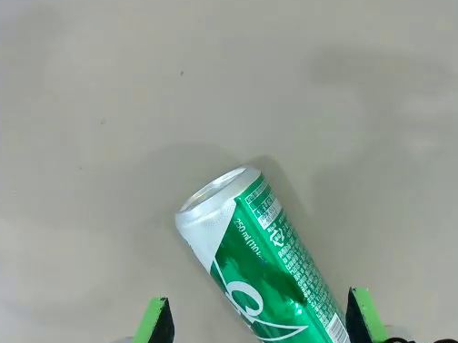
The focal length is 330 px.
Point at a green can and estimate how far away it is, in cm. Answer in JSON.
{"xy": [266, 276], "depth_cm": 15.7}
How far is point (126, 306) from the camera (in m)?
0.246
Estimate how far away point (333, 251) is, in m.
0.202
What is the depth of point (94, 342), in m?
0.270
